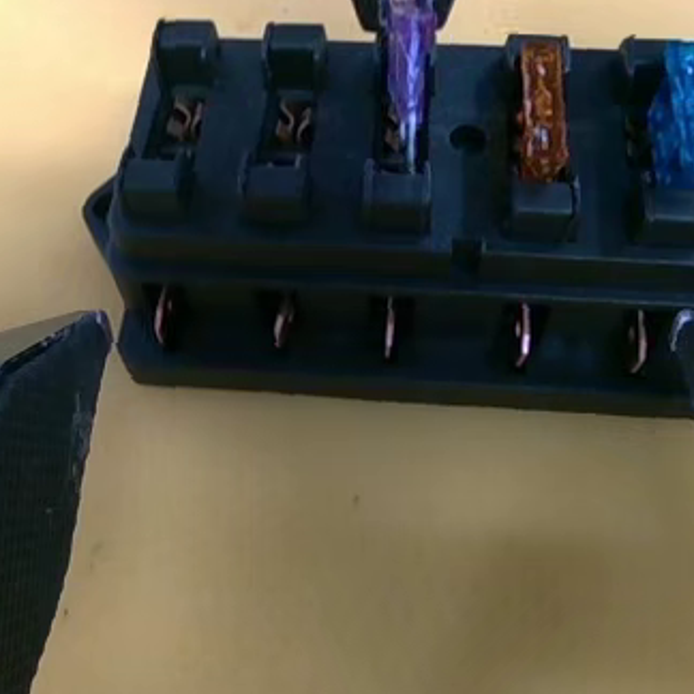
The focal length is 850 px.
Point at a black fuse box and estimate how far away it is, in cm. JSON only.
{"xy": [281, 262], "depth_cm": 10.9}
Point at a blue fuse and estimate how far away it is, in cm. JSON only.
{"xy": [682, 118], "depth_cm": 10.5}
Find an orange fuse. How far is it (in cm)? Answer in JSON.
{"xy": [542, 140], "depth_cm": 10.7}
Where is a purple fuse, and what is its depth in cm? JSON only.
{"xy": [410, 22], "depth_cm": 9.9}
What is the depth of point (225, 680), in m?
0.103
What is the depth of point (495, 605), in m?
0.107
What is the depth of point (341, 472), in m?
0.119
